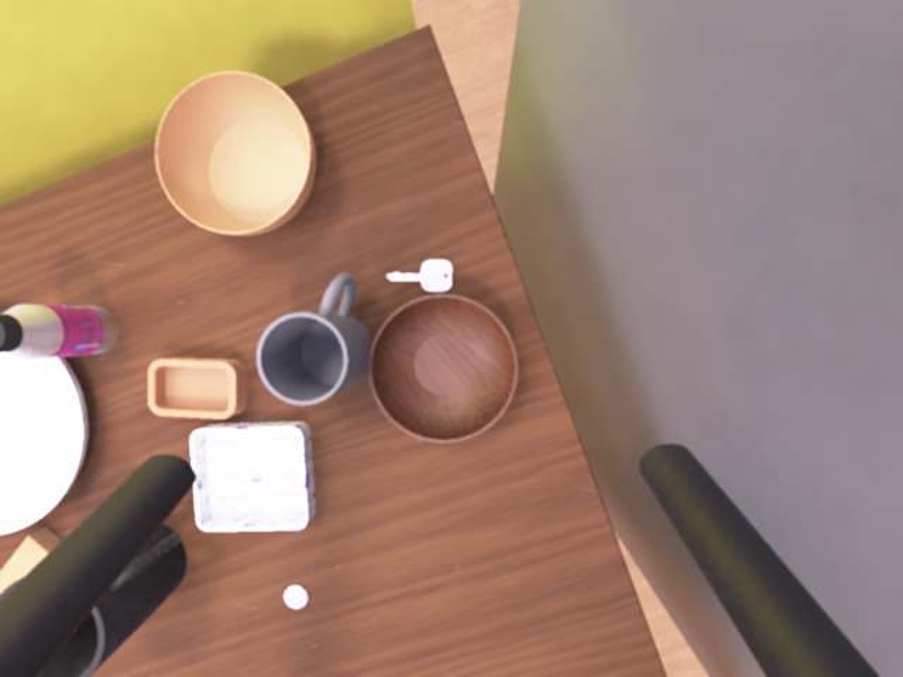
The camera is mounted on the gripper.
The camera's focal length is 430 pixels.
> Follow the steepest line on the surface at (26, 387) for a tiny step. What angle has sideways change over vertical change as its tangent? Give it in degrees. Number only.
90
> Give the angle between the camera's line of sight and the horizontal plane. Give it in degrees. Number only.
86
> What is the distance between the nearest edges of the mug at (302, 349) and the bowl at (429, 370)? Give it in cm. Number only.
0.5
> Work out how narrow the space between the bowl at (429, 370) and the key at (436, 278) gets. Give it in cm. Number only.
1.9
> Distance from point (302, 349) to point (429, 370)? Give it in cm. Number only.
11.9
